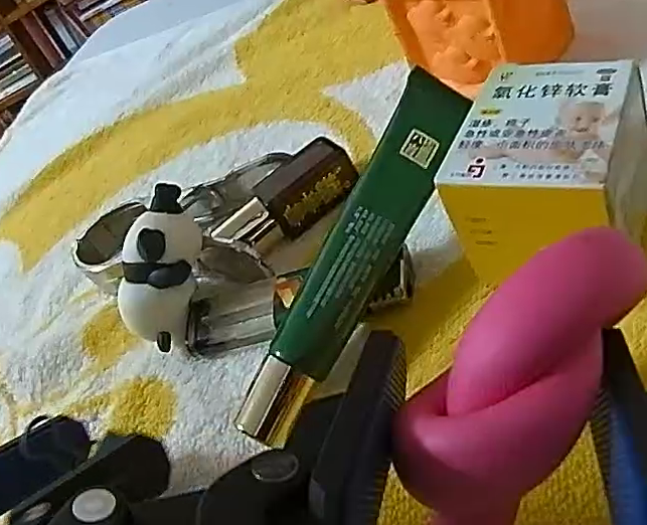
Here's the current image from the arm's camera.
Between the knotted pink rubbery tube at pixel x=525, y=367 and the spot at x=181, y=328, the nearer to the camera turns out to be the knotted pink rubbery tube at pixel x=525, y=367.
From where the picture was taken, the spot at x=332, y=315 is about 17 cm away.
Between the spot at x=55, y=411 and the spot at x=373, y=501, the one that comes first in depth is the spot at x=373, y=501.
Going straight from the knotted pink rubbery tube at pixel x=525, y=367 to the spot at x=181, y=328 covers 15 cm.
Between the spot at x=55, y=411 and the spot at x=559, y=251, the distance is 21 cm.
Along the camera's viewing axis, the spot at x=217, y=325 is 21 cm out.
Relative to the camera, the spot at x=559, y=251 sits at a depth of 10 cm.
